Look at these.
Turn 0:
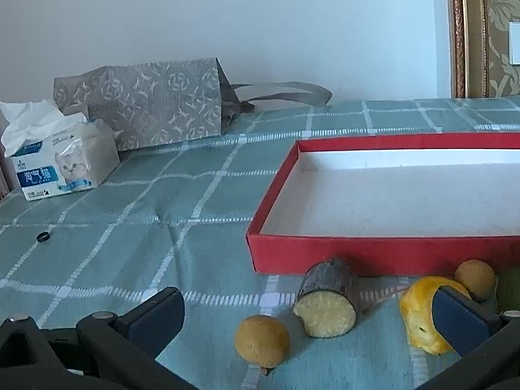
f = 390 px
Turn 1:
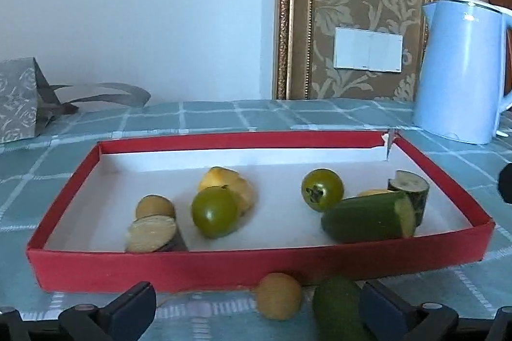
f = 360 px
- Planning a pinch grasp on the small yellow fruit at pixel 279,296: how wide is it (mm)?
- Maybe 26 mm.
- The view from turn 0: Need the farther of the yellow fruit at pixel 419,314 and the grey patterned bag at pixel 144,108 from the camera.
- The grey patterned bag is farther.
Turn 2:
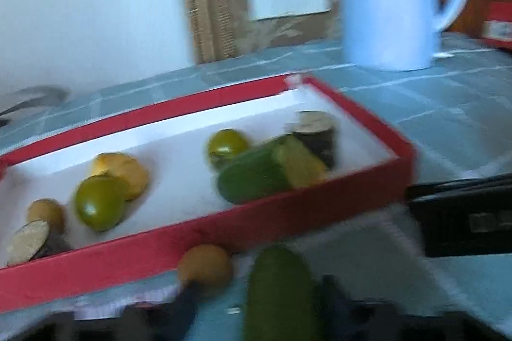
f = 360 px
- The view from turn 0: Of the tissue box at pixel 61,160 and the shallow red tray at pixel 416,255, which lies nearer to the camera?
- Pretty sure it's the shallow red tray.
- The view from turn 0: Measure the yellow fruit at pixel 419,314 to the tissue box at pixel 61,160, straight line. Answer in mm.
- I'd say 457 mm.
